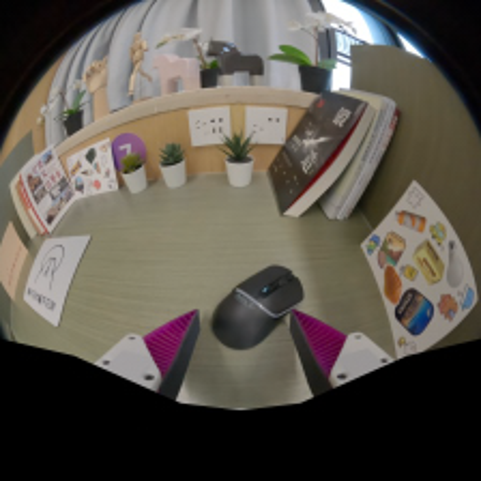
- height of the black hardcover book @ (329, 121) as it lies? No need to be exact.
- Its top is 8 in up.
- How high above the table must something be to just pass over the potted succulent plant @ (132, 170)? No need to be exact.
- It reaches 3 in.
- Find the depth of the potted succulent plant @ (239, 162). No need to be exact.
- Estimated at 14 in.
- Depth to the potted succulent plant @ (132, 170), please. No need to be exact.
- The potted succulent plant @ (132, 170) sits about 14 in away.
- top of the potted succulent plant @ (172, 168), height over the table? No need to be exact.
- Its top is 4 in up.
